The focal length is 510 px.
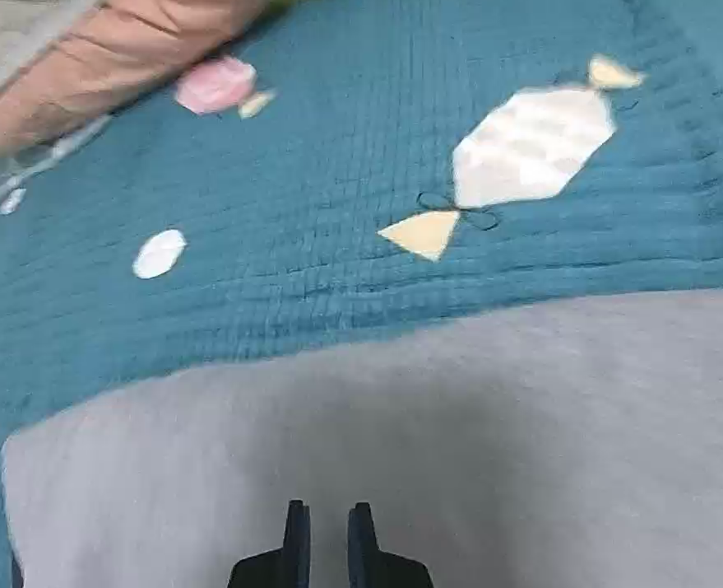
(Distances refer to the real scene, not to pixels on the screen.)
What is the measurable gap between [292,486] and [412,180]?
0.509ft

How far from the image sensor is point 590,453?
14.0cm

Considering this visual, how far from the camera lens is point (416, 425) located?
161mm

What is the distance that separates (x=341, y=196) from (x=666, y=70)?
0.195 metres

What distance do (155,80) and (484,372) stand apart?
406 millimetres

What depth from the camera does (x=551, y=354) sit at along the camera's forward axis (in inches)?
6.36

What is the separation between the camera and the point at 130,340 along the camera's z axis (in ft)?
0.911

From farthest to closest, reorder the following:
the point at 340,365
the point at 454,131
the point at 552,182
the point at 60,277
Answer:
the point at 60,277 → the point at 454,131 → the point at 552,182 → the point at 340,365

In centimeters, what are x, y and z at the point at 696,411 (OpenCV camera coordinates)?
(11.0, 3.2, 13.6)

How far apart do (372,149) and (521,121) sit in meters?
0.081

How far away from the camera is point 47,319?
13.23 inches

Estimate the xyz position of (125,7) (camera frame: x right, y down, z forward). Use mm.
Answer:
(-192, -261, 354)

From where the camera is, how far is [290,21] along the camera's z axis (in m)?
0.392

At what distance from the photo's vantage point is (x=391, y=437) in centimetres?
16.1

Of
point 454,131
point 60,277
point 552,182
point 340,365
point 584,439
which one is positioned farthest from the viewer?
point 60,277

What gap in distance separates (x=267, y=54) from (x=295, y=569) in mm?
388

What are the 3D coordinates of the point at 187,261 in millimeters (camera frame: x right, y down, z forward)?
(-103, -22, 288)

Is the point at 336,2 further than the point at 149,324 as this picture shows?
Yes

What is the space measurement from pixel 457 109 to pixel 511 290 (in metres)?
0.115

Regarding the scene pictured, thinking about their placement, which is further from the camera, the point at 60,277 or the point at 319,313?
the point at 60,277

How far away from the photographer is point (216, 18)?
356 mm

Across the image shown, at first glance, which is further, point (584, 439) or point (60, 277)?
point (60, 277)

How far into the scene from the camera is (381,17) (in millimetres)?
338
